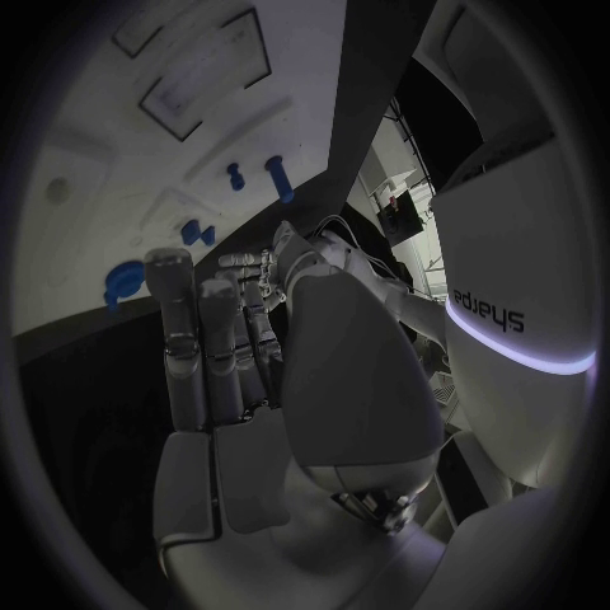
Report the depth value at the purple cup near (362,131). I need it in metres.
I don't see the purple cup anywhere in the frame.
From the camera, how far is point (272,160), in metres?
0.157 m
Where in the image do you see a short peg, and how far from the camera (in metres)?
(280,178), 0.159 m
